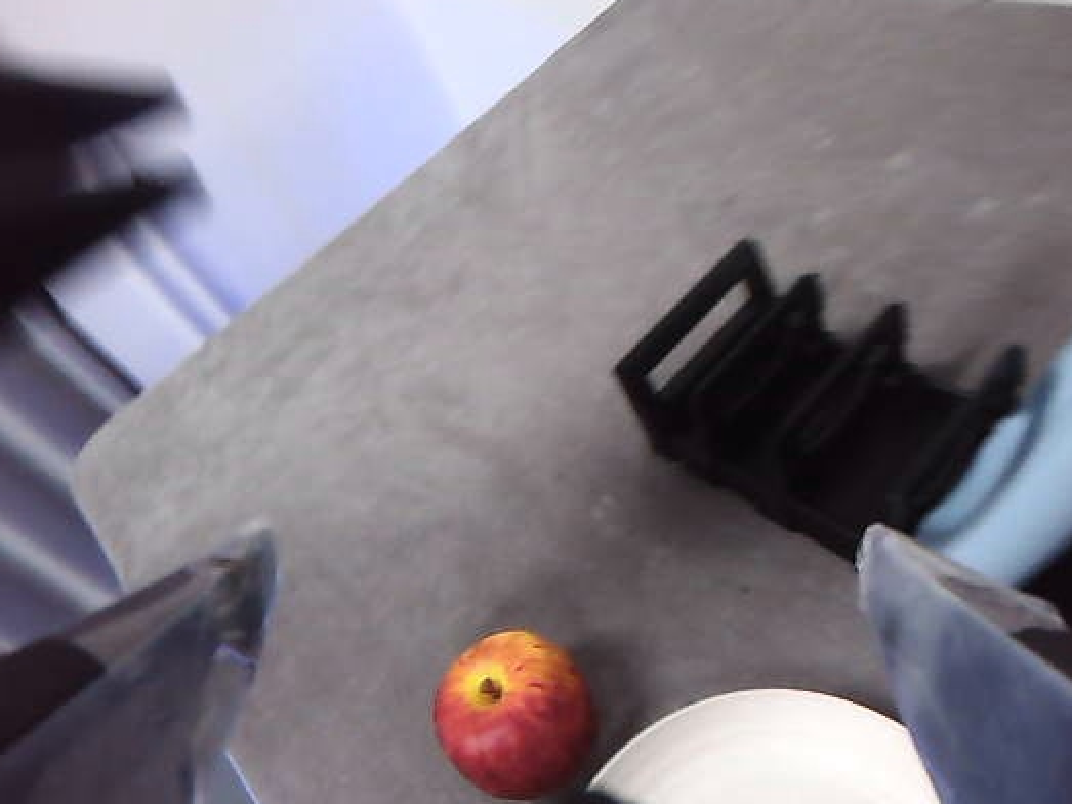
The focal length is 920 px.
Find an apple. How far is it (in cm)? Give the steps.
Location: (509, 710)
Edge pixels: (458, 657), (575, 774)
Size in the image = sqrt((575 - 458)^2 + (774 - 657)^2) = 165 px
True size ≈ 7.7 cm
Distance = focal length * true size / size in the image = 920 * 7.7 / 165 = 42.9 cm
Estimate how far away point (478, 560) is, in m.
0.557
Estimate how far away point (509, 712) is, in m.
0.415
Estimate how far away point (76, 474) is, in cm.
76.7
